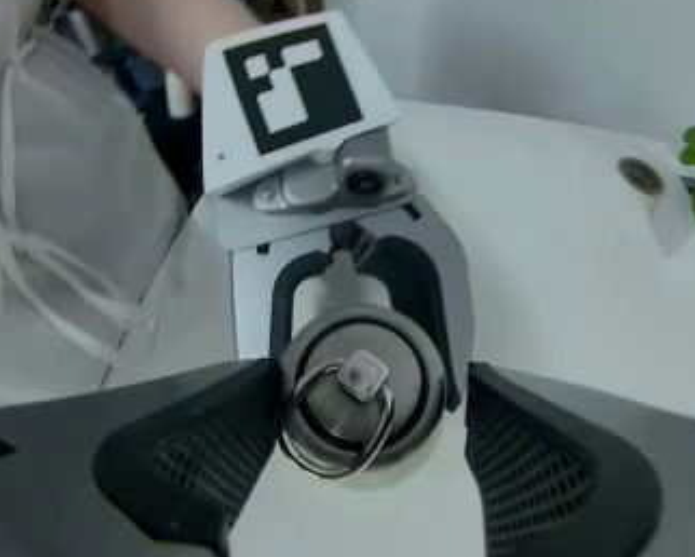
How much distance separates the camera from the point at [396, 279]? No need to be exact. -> 201 millimetres.
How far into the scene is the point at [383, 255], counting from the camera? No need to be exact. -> 183 millimetres.
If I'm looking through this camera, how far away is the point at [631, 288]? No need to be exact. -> 242 millimetres.
